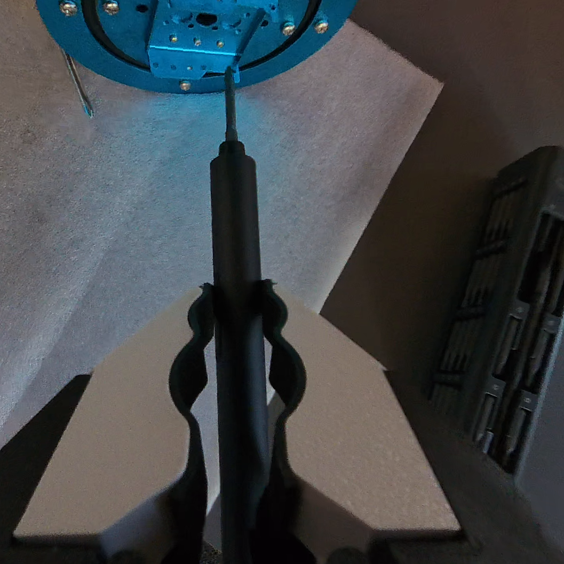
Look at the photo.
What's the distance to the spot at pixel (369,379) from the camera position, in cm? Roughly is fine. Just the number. 9
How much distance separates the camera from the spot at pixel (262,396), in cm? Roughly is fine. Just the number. 13
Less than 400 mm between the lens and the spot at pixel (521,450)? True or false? true
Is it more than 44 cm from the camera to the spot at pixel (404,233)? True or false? false
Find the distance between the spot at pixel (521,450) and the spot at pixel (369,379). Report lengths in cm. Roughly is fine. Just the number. 16
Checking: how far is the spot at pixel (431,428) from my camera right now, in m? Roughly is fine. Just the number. 0.08
